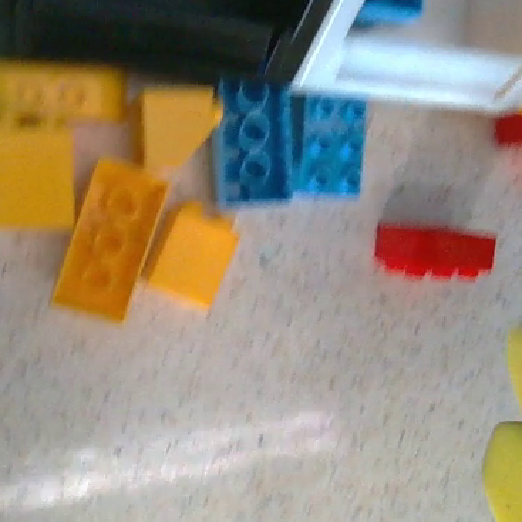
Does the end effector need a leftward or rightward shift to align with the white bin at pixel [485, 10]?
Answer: Right
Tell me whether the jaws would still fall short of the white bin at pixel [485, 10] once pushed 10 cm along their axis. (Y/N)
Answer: Y
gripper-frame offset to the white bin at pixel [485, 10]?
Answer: 13.8 cm to the right; 5.3 cm up; 23.4 cm forward
